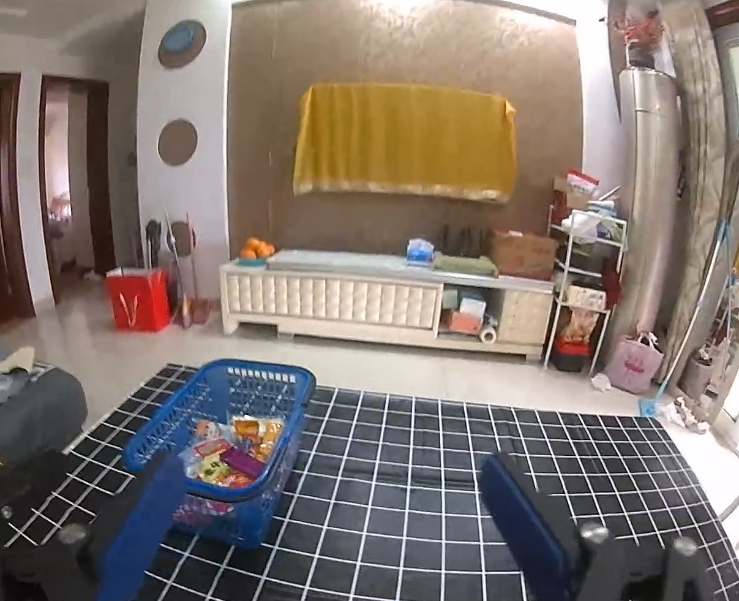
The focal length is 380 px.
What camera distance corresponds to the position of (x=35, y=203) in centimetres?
193.9

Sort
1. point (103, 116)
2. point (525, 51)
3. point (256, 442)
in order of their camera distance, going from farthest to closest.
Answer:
point (103, 116)
point (525, 51)
point (256, 442)

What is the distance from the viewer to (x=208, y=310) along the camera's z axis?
215.7cm

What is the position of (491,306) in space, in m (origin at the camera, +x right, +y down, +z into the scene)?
(0.613, 0.017, 1.817)

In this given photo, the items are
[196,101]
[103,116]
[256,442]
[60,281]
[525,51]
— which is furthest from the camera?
[60,281]

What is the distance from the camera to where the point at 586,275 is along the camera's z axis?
1.606 meters

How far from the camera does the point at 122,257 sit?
296.6 centimetres

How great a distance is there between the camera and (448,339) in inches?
71.35

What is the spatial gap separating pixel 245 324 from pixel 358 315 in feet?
2.230

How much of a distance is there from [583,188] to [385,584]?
6.469 feet

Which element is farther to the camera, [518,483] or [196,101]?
[196,101]

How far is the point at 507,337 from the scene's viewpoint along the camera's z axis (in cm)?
179.1

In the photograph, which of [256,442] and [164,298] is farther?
[164,298]

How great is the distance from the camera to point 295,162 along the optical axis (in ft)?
6.096

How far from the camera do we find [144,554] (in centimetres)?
6.9

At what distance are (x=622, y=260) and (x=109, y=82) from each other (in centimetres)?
416.0

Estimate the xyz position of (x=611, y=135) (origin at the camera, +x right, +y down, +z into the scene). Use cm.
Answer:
(140.9, -99.1, 168.8)

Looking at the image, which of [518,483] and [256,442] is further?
[256,442]

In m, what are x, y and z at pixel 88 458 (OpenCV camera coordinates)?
(-0.431, 0.232, 0.418)

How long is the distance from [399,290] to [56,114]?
3.900m

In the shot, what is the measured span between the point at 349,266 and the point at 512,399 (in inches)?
37.32

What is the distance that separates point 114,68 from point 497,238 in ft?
11.596

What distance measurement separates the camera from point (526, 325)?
1.759 m
